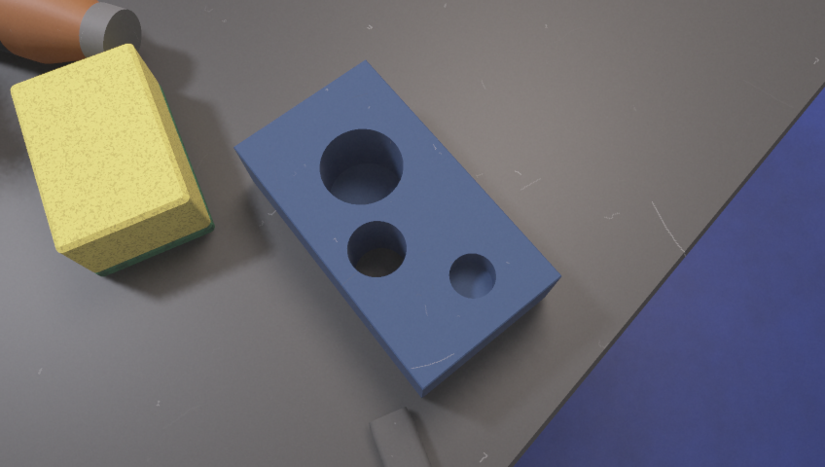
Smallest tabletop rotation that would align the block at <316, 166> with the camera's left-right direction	52°
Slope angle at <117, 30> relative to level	90°
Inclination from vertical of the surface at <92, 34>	56°
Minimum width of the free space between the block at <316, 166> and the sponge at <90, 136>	25 millimetres
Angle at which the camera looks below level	70°
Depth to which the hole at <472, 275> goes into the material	13 millimetres
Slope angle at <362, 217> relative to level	1°
